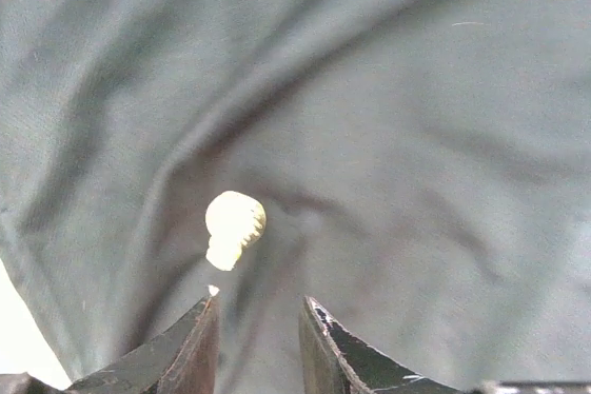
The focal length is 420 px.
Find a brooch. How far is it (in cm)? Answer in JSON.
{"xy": [233, 227], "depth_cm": 17.3}
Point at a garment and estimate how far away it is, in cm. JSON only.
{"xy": [422, 155], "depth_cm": 16.2}
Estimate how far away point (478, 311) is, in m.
0.19
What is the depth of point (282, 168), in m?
0.16
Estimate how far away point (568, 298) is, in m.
0.19
